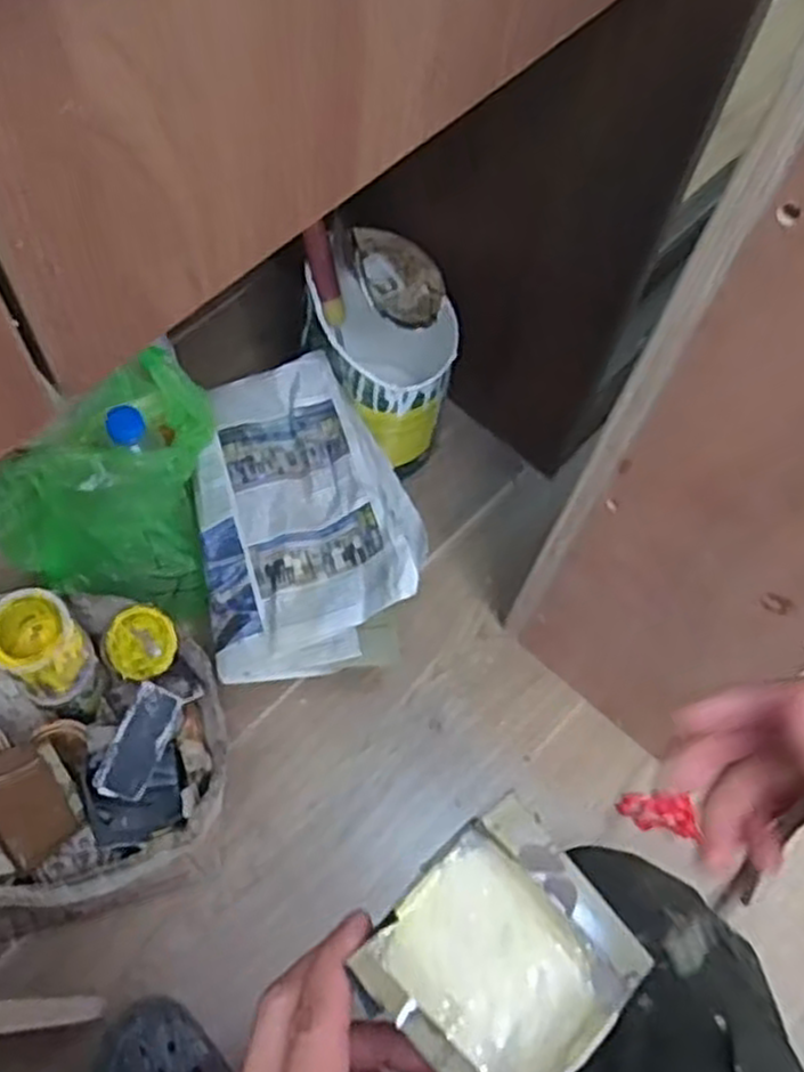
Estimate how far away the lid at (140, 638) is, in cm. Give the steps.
Endpoints: (139, 603), (139, 682)
Real size ≈ 6.9 cm
Apparent size = 682 - 603 = 79 px
Focal length ≈ 880 px
Distance from the camera = focal length * real size / apparent size = 880 * 6.9 / 79 = 76.9 cm
